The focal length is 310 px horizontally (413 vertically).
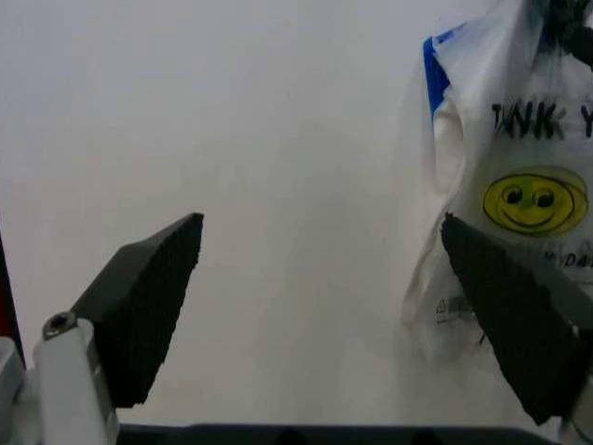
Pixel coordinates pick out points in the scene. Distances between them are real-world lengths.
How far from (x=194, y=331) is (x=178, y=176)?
0.183 m

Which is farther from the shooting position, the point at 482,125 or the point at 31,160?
the point at 31,160

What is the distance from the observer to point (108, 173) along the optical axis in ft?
1.440

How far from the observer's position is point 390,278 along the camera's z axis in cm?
46.1

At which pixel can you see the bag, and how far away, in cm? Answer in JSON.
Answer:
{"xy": [523, 185], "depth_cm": 40.1}

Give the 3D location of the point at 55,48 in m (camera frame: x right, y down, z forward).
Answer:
(-0.324, -0.175, 0.408)

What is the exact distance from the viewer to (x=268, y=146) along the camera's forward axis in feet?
1.414

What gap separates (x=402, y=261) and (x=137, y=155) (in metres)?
0.401

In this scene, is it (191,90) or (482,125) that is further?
(191,90)

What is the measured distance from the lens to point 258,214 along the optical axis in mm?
448

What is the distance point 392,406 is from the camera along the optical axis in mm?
494

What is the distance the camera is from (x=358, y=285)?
0.463 meters

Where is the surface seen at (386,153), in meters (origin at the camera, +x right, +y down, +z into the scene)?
(0.126, -0.072, 0.431)

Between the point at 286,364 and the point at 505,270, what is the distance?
1.422 feet

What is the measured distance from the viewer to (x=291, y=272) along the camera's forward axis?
46.1cm

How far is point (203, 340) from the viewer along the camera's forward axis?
48.2 cm

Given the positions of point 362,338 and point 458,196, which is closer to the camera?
point 458,196

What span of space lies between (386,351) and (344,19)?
368 millimetres
